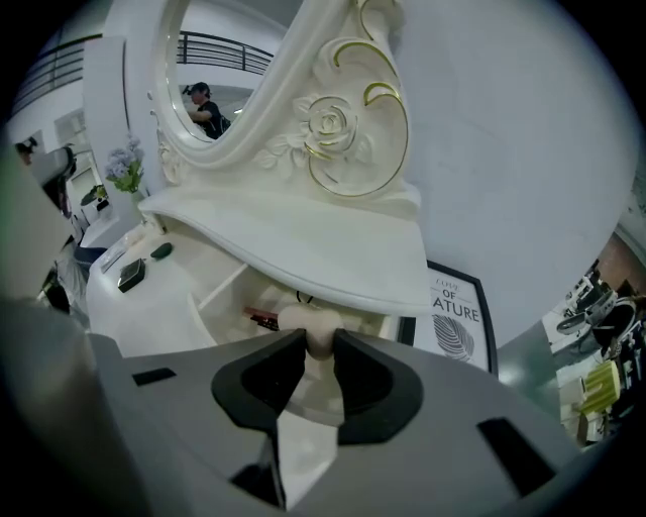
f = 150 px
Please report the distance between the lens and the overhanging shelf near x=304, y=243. 14.3 centimetres
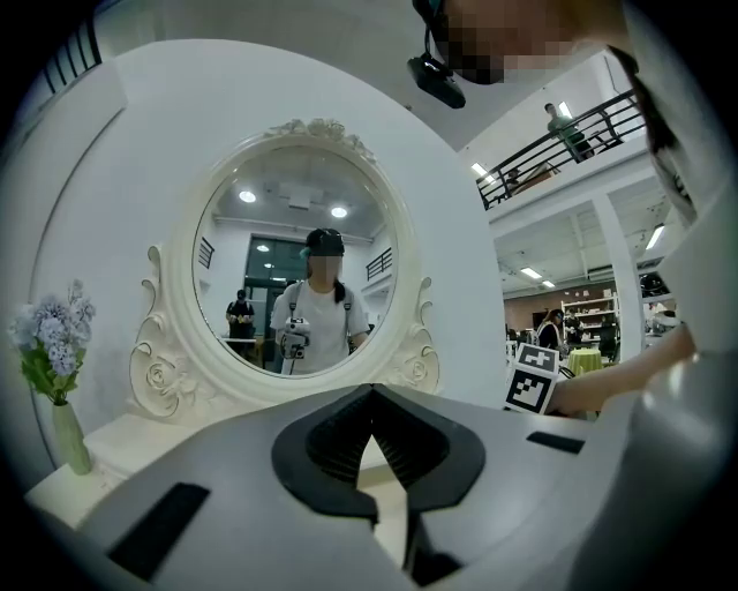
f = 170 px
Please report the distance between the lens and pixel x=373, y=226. 44.5 centimetres
